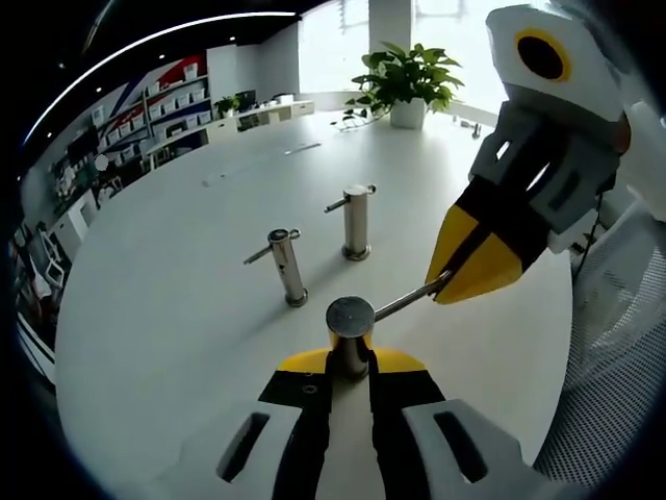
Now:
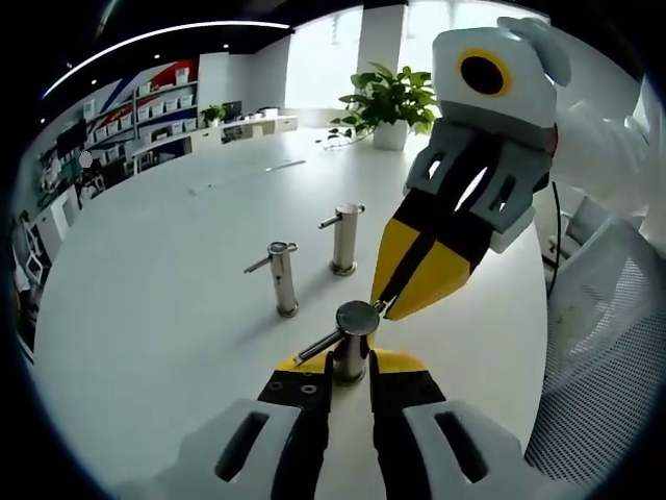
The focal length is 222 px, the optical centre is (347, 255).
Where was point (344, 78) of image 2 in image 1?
[356, 59]
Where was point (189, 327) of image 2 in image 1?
[199, 319]
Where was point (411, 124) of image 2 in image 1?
[428, 102]
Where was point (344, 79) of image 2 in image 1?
[356, 60]
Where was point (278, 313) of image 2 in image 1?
[286, 302]
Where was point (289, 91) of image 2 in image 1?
[302, 76]
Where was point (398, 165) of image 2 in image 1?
[417, 143]
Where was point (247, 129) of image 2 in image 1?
[263, 117]
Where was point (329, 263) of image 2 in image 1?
[341, 247]
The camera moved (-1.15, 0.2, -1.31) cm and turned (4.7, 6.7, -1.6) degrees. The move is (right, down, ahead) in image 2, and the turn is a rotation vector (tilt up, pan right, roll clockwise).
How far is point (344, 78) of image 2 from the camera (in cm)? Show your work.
In image 1: (356, 59)
Lens distortion: too large to triangulate
Depth ≈ 248.0 cm
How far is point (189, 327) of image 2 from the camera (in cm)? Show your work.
In image 1: (199, 319)
Lens distortion: too large to triangulate
Depth ≈ 14.3 cm
